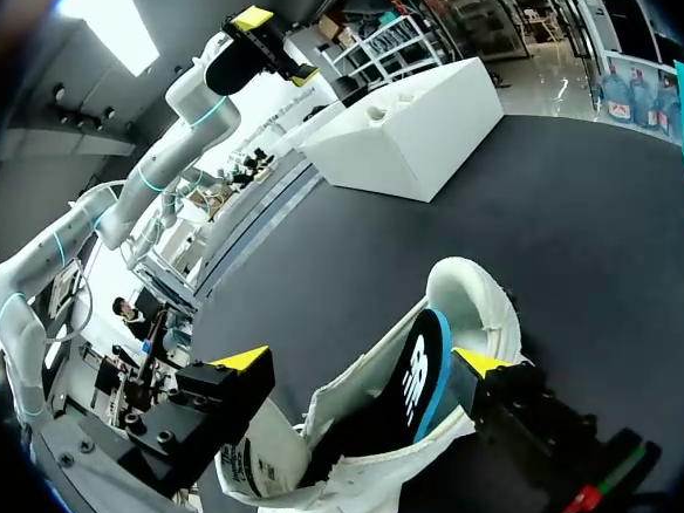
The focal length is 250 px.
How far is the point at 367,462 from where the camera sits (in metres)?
0.093

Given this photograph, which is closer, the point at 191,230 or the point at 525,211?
the point at 525,211

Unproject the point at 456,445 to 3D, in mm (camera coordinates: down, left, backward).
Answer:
(151, -87, -137)

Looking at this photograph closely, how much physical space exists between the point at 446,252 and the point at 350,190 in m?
0.344

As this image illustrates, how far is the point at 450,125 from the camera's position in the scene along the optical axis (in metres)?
0.316

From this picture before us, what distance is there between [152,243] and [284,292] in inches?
61.59

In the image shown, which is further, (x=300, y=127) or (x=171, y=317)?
(x=171, y=317)

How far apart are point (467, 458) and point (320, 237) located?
0.453 metres

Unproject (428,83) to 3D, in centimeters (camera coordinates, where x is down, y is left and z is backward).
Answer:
(-40.4, -18.9, -44.3)

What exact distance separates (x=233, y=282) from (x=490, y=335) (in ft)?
2.383

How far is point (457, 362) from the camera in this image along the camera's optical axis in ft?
0.301

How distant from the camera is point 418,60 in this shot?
2.801 m

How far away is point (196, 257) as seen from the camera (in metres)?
3.573

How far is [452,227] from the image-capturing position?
291 mm

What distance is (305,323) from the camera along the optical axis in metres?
0.359

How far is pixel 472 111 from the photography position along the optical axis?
32.7cm

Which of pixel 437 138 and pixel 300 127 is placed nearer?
pixel 437 138
